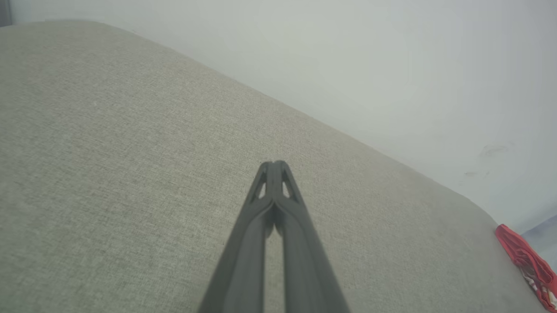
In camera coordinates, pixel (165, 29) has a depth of 575 millimetres.
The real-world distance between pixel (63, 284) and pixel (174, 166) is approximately 117 millimetres.
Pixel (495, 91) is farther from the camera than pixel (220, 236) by 395 millimetres.
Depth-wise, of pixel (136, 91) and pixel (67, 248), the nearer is pixel (67, 248).
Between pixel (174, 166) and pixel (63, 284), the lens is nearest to pixel (63, 284).
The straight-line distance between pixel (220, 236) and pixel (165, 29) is 598 millimetres.
